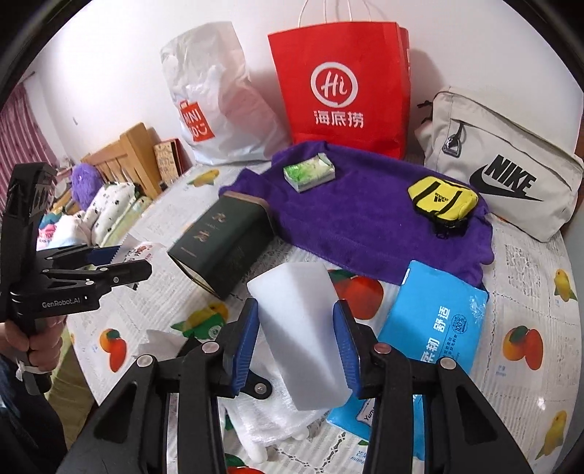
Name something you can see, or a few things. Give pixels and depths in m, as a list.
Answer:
- blue tissue pack (434, 328): 0.140 m
- green tissue pack (309, 171): 0.347 m
- purple towel (365, 226): 0.290 m
- yellow pouch (442, 198): 0.267 m
- white foam block (299, 328): 0.109 m

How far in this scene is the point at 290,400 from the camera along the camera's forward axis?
163 millimetres

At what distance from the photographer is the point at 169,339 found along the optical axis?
18.4 cm

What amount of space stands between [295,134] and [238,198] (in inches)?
9.42

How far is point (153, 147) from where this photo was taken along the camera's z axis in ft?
2.465

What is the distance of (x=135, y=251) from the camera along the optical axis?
0.193 meters

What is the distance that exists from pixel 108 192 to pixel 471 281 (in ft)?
5.636

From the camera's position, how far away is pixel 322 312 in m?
0.116

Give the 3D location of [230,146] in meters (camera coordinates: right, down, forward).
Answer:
(-0.137, -0.209, 0.415)

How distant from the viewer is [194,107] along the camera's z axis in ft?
1.125

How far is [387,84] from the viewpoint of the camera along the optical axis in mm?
255

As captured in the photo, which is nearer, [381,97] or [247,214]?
[247,214]

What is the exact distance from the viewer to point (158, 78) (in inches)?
20.29

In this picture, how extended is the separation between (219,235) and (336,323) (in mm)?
177

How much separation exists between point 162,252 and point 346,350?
0.352 m

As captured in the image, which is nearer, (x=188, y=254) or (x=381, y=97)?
(x=188, y=254)

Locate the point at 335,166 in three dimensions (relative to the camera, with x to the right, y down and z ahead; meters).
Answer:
(0.071, -0.147, 0.382)

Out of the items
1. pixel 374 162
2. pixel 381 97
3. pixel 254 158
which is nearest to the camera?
pixel 381 97
